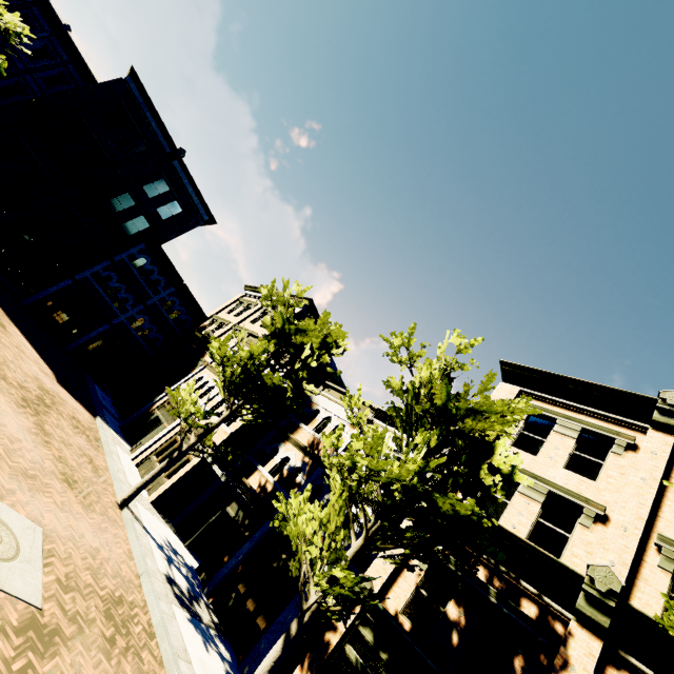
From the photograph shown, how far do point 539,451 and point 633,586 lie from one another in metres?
4.39

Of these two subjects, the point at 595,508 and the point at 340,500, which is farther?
the point at 595,508

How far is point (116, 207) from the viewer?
26.0 m

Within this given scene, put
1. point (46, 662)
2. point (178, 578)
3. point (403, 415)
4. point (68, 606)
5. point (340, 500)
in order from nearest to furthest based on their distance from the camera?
point (46, 662)
point (68, 606)
point (340, 500)
point (403, 415)
point (178, 578)

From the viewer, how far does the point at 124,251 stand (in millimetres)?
26703

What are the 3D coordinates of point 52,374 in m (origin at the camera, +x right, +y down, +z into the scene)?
(-13.84, 1.82, 16.38)

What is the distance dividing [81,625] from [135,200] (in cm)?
2822

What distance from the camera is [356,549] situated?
8508 mm

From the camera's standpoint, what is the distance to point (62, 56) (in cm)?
2517

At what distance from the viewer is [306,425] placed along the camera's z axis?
17344 millimetres

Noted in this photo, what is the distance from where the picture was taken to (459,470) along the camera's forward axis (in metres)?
9.66

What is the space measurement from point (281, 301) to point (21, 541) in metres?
9.87

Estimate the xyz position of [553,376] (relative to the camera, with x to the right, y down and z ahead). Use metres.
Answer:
(9.20, 1.68, 14.33)

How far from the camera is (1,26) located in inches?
719

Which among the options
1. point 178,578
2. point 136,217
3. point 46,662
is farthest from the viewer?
point 136,217

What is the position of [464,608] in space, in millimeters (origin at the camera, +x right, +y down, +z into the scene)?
(3693, 7827, 9727)

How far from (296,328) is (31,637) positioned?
33.8ft

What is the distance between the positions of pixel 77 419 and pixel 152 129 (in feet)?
76.1

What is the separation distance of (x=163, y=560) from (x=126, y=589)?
3.17m

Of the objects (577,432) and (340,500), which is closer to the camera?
(340,500)

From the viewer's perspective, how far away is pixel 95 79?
26094 millimetres

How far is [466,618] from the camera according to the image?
953 cm

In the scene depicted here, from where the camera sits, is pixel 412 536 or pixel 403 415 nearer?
pixel 412 536
